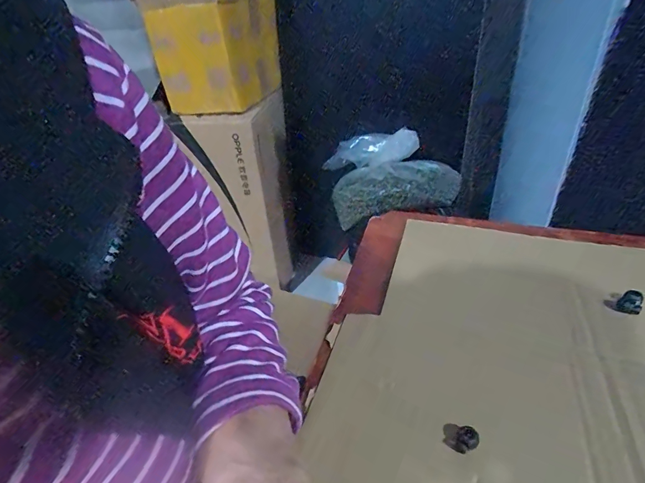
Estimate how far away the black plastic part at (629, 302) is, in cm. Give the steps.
Endpoints: (615, 302), (643, 302)
Actual size ≈ 2.8 cm
Apparent size = 643 - 615 = 28 px
Focal length ≈ 390 px
Depth = focal length * actual size / apparent size = 390 * 2.8 / 28 = 39.0 cm
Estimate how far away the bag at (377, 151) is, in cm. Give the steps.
Endpoints: (323, 164), (419, 146)
Actual size ≈ 25.4 cm
Apparent size = sqrt((419 - 323)^2 + (164 - 146)^2) = 98 px
Depth = focal length * actual size / apparent size = 390 * 25.4 / 98 = 101.1 cm
